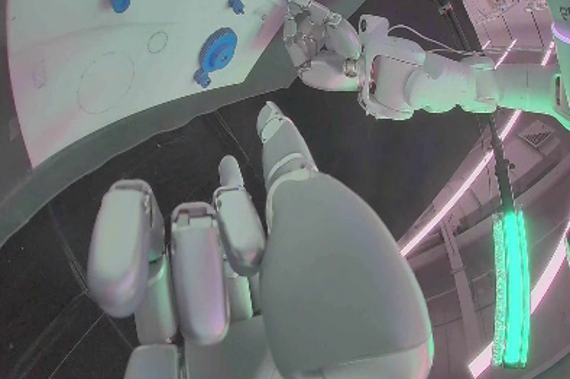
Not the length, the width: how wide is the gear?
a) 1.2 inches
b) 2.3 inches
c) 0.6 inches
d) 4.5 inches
b
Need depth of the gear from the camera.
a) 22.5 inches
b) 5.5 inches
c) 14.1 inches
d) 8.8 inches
d
